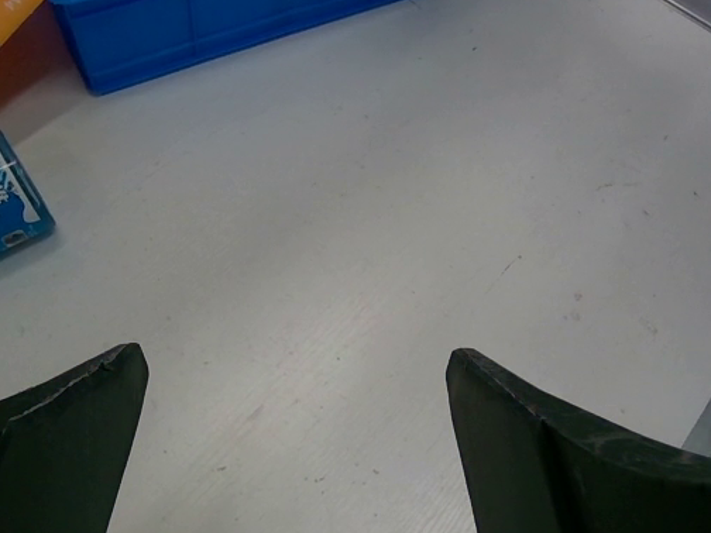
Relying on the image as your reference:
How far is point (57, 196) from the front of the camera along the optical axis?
1.203 feet

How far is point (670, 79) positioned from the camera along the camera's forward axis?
51.5cm

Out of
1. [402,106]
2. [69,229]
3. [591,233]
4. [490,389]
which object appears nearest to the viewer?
[490,389]

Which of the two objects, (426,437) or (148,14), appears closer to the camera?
(426,437)

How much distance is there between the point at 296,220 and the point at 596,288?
0.22 meters

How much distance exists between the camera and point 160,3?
14.85 inches

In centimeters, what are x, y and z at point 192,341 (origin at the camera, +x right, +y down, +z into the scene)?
(-10.2, 4.7, 33.8)

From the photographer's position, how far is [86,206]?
0.37 meters

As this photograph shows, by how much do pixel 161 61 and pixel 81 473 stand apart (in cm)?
38.1

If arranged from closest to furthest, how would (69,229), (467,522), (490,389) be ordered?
(490,389), (467,522), (69,229)

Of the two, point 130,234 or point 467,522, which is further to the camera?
point 130,234

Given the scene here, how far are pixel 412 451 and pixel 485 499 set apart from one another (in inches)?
8.75

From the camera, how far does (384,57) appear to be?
47.4cm

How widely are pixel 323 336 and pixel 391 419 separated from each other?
2.63 inches

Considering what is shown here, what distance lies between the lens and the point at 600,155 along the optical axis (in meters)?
0.46

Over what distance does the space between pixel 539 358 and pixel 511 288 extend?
52mm

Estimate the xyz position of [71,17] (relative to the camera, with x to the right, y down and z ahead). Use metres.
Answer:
(-0.183, -0.161, 0.350)

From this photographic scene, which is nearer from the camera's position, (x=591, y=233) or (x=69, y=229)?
(x=69, y=229)

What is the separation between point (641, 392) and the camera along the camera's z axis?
37.2 centimetres

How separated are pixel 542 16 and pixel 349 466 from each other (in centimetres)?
43.8

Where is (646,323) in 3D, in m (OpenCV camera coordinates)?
(0.202, 0.040, 0.397)

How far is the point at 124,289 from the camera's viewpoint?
13.59 inches

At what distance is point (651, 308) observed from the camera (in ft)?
1.32
